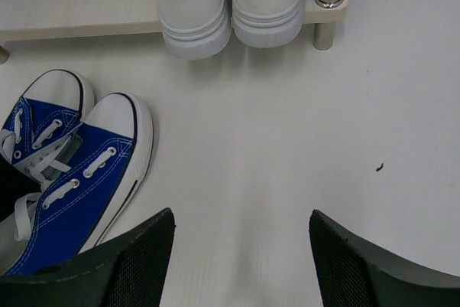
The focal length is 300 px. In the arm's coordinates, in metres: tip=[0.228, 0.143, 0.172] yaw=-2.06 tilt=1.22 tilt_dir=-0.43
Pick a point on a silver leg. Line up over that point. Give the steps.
Silver leg: pixel (325, 31)
Spot straight below the gripper: (269, 253)
Offset right in the image ≈ 0.070 m
Offset up in the image ≈ 0.240 m
Image right, in the arm's axes = (cos(yaw), sin(yaw)) = (cos(-2.06), sin(-2.06)) = (-0.470, -0.883)
Image up, in the arm's axes = (-sin(yaw), cos(yaw)) = (0.883, -0.470)
Move = offset right * image right + offset up * image up = 0.070 * (-0.470, -0.883) + 0.240 * (0.883, -0.470) = (0.179, -0.175) m
Goal = tip + move = (0.228, 0.143) + (0.179, -0.175) = (0.407, -0.032) m
Distance to move = sqrt(0.179^2 + (-0.175)^2) = 0.250 m
Lined up before the move (within 0.02 m)? 0.250 >= 0.02, so no
